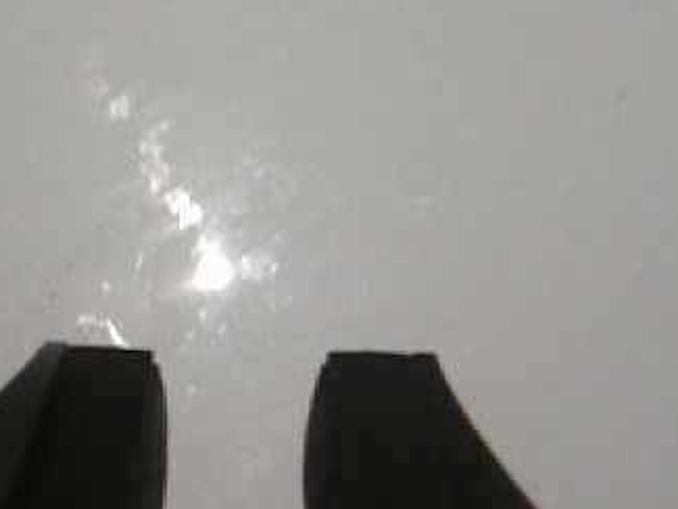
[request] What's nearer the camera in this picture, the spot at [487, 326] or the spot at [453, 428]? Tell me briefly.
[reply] Should be the spot at [453, 428].
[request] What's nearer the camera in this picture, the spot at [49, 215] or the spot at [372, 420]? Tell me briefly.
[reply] Should be the spot at [372, 420].
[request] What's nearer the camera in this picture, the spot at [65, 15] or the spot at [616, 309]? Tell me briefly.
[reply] Should be the spot at [616, 309].
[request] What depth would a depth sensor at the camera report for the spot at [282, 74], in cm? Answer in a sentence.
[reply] It's 39.3 cm away.
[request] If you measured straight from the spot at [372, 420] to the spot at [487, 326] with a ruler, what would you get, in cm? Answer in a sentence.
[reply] The distance is about 24.4 cm.
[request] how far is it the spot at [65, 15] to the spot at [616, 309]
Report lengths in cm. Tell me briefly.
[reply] Looks like 23.9 cm.
